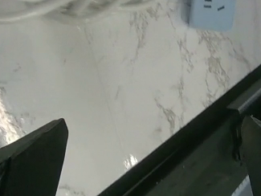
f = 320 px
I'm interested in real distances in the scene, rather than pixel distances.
How much distance lies between the spot at <23, 56> and the spot at <163, 77>, point to point? 0.150 m
distance from camera to the spot at <173, 96>? 0.345 m
Work out which of the spot at <23, 56> and the spot at <163, 77> is closer to the camera. the spot at <23, 56>
Could you check which is nearer to the camera, the spot at <244, 21> or the spot at <107, 134>? the spot at <107, 134>
Along the viewing direction, how far away is the spot at <215, 5>? 0.320 m
